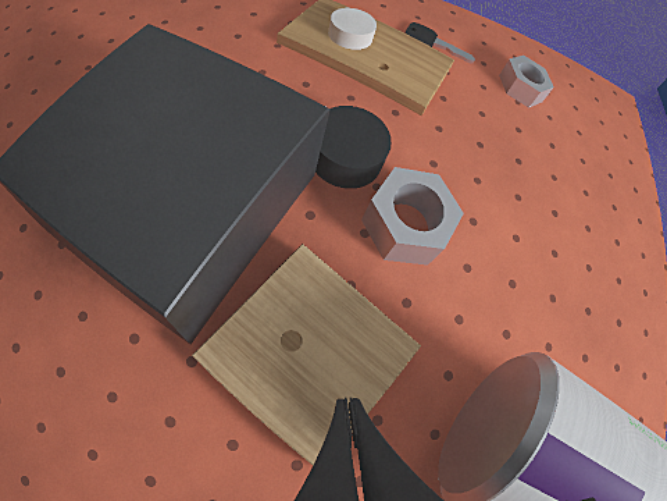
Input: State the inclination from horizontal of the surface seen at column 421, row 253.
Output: 90°
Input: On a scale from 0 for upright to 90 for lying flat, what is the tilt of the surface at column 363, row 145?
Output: 90°
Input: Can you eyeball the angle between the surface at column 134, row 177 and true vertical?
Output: 90°
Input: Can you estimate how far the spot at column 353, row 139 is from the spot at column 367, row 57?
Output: 0.08 m
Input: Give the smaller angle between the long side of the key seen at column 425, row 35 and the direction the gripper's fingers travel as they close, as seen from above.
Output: 27°
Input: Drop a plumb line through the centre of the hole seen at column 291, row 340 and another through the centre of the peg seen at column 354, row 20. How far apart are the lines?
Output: 0.19 m
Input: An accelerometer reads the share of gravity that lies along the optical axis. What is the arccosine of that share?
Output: 24°
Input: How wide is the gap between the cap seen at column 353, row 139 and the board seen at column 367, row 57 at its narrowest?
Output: 0.04 m
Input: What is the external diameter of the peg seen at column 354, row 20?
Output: 0.03 m
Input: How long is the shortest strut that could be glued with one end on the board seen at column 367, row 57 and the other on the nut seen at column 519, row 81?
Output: 0.04 m
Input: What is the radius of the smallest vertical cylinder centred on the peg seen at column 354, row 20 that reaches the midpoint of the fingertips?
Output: 0.21 m
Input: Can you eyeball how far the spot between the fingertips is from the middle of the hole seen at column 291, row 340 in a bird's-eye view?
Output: 0.03 m
